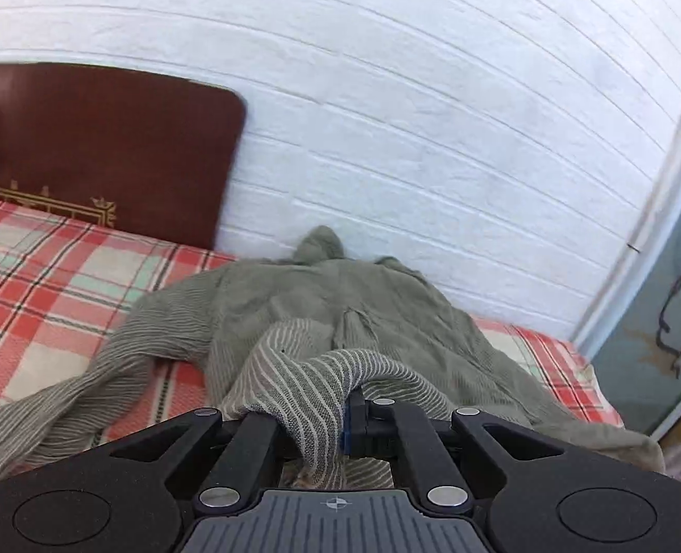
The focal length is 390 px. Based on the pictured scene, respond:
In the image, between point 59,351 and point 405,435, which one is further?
point 59,351

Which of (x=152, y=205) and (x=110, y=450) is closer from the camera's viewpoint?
(x=110, y=450)

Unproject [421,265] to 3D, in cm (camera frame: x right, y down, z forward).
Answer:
(14.0, -1.9, 66.2)

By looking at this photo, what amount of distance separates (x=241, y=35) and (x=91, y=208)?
352mm

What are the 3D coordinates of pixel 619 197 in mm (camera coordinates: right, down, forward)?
(567, -166, 628)

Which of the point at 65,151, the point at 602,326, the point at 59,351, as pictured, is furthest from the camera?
the point at 602,326

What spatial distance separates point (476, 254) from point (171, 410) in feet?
1.80

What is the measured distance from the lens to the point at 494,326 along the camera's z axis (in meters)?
0.66

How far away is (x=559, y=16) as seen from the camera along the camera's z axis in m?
0.45

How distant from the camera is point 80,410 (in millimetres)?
252

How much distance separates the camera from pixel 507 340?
630mm

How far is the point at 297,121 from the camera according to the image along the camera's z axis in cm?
52.2

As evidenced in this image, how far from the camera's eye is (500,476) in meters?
0.07

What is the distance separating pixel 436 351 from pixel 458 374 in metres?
0.04

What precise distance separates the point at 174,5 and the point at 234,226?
1.176ft

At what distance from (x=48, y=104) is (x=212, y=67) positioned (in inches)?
10.82

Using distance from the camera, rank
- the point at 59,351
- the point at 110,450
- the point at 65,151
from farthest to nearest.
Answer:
the point at 65,151
the point at 59,351
the point at 110,450

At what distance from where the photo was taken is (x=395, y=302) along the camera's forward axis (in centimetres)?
55.9

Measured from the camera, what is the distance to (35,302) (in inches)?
13.84

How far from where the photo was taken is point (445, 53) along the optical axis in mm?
486

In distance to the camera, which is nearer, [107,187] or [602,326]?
[107,187]

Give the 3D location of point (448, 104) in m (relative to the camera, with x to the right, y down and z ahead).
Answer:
(0.161, -0.259, 0.526)

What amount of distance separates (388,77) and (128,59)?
37.9 cm
